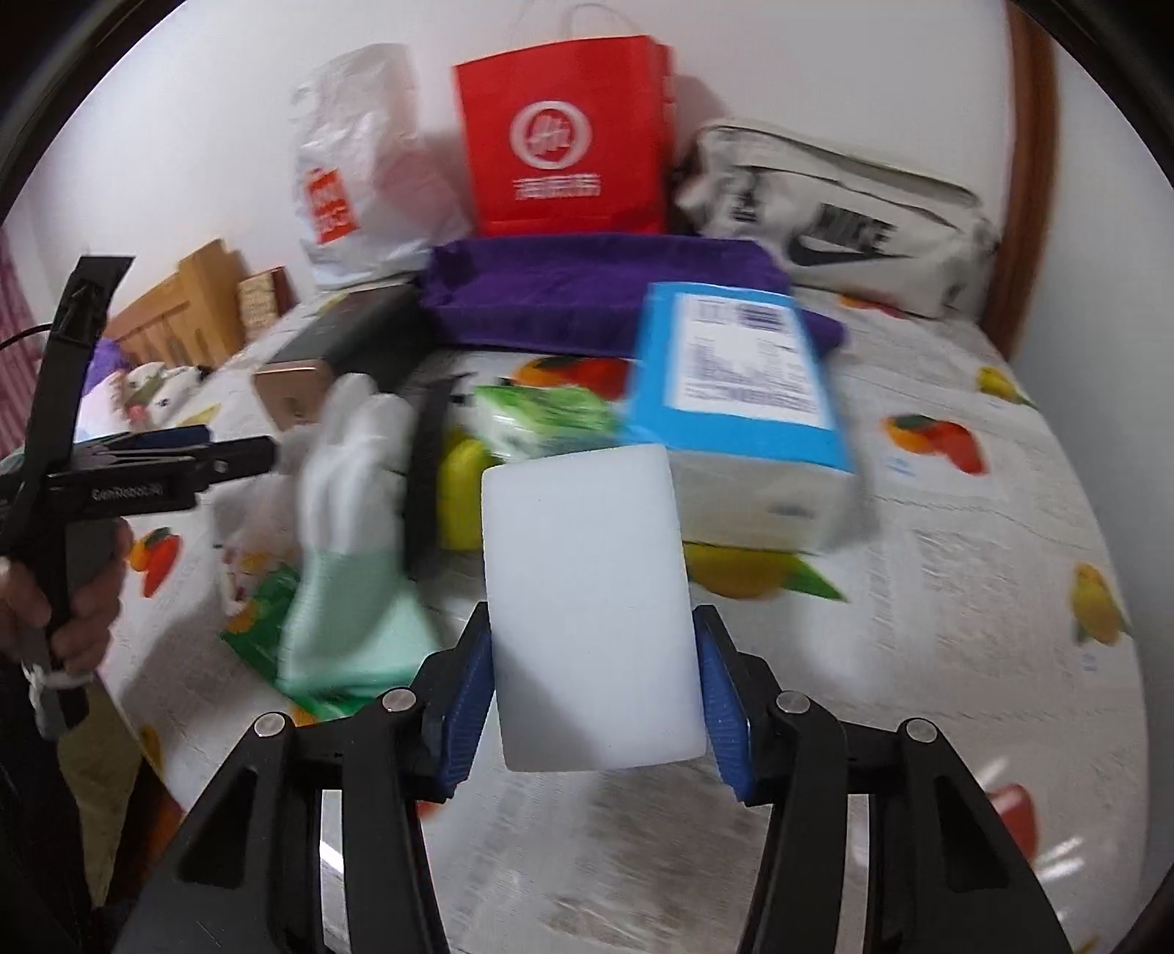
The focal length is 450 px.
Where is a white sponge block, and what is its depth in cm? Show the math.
Position in the image: (596, 677)
Edges: (491, 624), (689, 599)
Apparent span = sqrt((689 - 491)**2 + (624 - 599)**2) = 200 px
Real span ~ 4.8 cm
Distance from the camera = focal length * real span / apparent span = 450 * 4.8 / 200 = 10.8 cm
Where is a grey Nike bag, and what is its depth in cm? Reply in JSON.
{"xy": [878, 230], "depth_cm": 33.1}
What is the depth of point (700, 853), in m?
0.11
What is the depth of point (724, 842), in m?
0.11
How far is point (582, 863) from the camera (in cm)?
10.9
